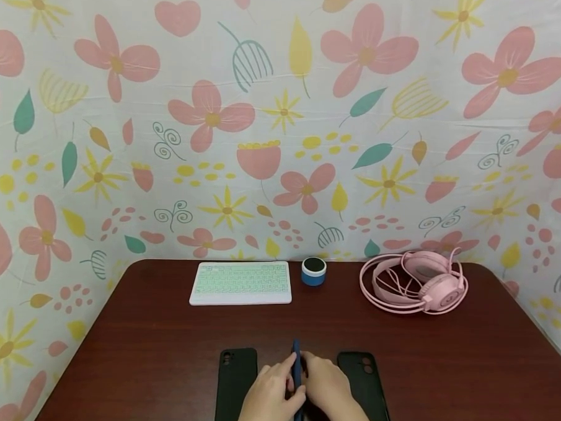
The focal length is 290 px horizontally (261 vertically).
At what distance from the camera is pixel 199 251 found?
0.811 meters

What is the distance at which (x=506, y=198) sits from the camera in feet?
2.207

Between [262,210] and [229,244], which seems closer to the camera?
[262,210]

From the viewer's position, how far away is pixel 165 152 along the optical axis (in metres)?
0.584

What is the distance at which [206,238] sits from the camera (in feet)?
2.505

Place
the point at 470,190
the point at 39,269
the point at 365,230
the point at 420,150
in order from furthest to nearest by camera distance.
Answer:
1. the point at 365,230
2. the point at 470,190
3. the point at 420,150
4. the point at 39,269

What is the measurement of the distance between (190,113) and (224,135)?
7.2cm

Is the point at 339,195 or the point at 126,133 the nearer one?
the point at 126,133

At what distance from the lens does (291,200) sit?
2.190 ft

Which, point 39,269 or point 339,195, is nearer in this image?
point 39,269

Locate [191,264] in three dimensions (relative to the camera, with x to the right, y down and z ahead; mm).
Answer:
(-251, 171, 828)

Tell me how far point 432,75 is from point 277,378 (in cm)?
57.6

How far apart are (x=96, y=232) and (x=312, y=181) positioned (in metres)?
0.497

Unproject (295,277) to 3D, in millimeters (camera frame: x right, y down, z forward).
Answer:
(40, 203, 793)

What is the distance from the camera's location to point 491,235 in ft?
2.490

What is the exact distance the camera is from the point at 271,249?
0.798 meters

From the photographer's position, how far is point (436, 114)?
0.514 m

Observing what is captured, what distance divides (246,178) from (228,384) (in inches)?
17.34

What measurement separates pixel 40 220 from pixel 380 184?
0.637 meters

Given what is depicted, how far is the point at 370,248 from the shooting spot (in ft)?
2.606

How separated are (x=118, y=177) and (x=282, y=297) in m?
0.489

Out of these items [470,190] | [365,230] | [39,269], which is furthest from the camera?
[365,230]

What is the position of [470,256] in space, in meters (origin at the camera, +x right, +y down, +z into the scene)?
(0.535, 0.146, 0.829)
